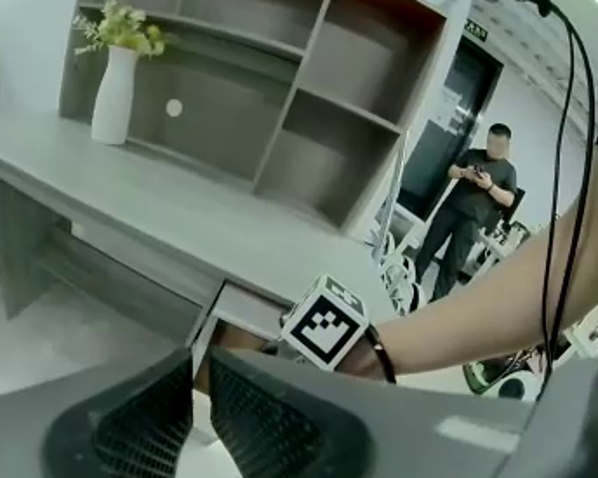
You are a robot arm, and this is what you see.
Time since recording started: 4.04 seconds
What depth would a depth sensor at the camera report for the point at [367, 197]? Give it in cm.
65
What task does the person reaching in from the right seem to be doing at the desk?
Reaching into a desk drawer
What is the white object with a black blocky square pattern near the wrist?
A cube with printed markers
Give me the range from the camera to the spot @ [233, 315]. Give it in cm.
38
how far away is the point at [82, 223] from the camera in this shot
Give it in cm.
33
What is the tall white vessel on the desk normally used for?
Holding flowers
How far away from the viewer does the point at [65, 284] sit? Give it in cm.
79
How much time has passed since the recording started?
4.04 seconds have passed since the recording started.
